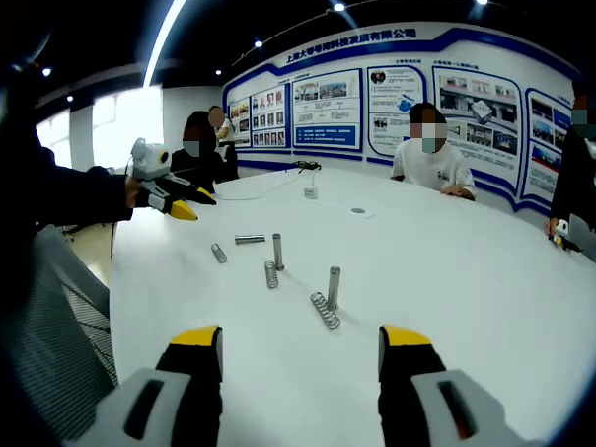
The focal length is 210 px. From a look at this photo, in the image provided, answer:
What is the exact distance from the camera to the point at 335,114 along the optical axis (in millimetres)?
2346

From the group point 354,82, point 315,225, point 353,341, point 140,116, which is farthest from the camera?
point 140,116

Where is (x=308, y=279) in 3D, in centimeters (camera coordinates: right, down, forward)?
(1.5, 8.0, 29.0)

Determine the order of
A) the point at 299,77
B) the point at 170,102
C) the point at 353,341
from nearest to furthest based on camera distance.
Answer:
the point at 353,341 < the point at 299,77 < the point at 170,102

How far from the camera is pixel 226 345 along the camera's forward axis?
18.1 centimetres

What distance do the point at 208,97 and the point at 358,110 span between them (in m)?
3.871

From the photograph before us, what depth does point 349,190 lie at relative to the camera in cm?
76.4

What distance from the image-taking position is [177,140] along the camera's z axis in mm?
3862

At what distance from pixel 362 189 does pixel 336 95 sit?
207.5 cm

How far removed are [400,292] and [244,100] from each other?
4.443m

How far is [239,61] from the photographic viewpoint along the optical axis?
125.93 inches

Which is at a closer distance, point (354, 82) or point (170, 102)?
point (354, 82)

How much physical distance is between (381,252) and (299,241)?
6.14 inches

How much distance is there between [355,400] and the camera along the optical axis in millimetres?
124

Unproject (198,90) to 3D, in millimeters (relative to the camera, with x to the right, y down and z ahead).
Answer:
(-2355, -3185, 3787)

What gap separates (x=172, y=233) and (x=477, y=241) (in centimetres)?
75.9

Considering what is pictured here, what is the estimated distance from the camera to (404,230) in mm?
439

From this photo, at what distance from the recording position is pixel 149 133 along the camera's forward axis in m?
3.329

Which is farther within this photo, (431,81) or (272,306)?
(431,81)

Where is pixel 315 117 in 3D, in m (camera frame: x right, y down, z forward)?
(0.230, -1.447, 2.582)

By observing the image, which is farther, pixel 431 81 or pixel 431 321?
pixel 431 81

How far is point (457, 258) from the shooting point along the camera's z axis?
0.317m

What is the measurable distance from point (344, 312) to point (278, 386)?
11.9 cm
